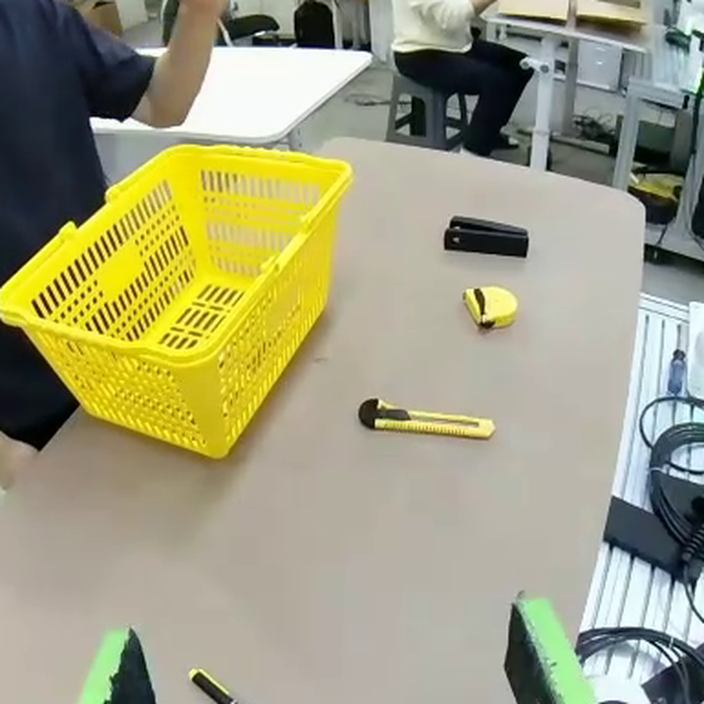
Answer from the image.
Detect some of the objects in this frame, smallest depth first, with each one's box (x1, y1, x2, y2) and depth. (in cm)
1. yellow utility knife: [358, 399, 496, 441], 70.1 cm
2. yellow tape measure: [463, 285, 517, 329], 77.9 cm
3. black stapler: [444, 216, 528, 258], 87.8 cm
4. white table: [91, 48, 371, 181], 138.9 cm
5. white table: [485, 13, 656, 170], 183.2 cm
6. gray stool: [386, 73, 468, 150], 270.3 cm

